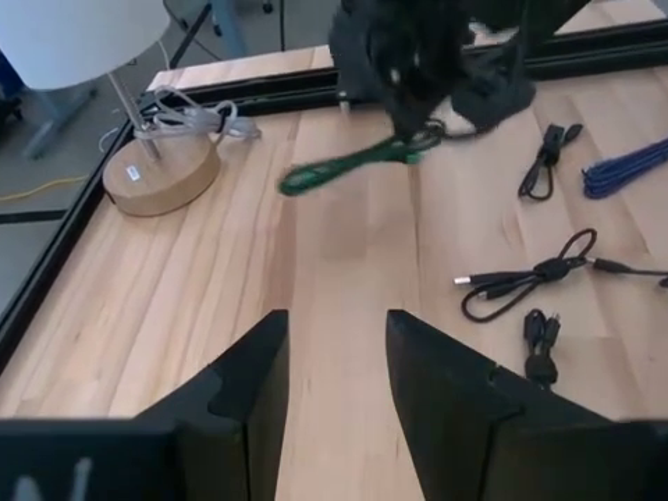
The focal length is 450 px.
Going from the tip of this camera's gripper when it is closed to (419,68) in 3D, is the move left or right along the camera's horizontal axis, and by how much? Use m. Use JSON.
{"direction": "right", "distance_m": 0.057}

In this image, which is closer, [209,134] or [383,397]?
[383,397]

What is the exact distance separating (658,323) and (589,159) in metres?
0.192

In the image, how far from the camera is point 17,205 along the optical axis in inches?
82.12

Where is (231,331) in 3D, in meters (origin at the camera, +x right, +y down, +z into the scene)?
(-0.092, 0.072, 0.394)

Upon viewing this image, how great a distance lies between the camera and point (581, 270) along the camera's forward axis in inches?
15.13

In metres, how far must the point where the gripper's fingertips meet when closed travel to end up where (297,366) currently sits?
0.265

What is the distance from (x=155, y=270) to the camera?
1.505 feet

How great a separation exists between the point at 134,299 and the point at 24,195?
2.187 m

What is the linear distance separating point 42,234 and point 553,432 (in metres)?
2.286

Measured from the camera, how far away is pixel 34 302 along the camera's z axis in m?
0.448

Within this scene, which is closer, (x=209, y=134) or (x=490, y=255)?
(x=490, y=255)

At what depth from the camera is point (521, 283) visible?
14.84 inches

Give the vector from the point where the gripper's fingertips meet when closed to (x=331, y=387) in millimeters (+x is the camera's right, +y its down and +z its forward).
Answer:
(-4, 86, 237)

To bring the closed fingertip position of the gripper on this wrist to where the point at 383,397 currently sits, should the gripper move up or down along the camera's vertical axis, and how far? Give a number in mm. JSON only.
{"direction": "down", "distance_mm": 89}

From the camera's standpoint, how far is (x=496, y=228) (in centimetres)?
42.7

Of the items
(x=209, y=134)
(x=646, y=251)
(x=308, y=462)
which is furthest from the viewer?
(x=209, y=134)

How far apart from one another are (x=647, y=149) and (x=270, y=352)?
493 millimetres

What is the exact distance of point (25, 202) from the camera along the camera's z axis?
2.089 meters

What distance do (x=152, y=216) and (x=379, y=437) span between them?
0.361 metres

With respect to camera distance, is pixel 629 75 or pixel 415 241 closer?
pixel 415 241

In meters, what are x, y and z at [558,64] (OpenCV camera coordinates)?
(0.269, -0.223, 0.562)

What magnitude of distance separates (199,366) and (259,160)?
0.909ft

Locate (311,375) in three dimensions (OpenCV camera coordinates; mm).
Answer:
(-19, 99, 357)

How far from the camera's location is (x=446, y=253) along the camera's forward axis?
0.417 m

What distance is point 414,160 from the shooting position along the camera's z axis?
1.604 feet

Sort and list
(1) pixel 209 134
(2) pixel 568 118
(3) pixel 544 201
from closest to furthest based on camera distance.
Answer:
(3) pixel 544 201, (2) pixel 568 118, (1) pixel 209 134
